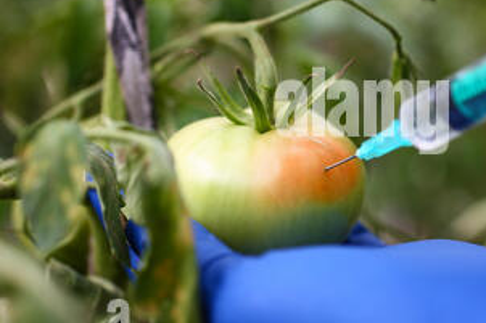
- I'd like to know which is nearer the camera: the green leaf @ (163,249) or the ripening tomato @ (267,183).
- The green leaf is nearer the lens.
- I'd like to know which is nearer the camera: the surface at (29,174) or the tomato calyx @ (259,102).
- The surface at (29,174) is nearer the lens.
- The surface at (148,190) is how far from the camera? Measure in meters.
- 0.31 m, roughly.
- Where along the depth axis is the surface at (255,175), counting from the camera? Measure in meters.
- Looks like 0.36 m.
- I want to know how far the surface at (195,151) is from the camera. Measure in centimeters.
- The surface at (195,151) sits about 37 cm away.
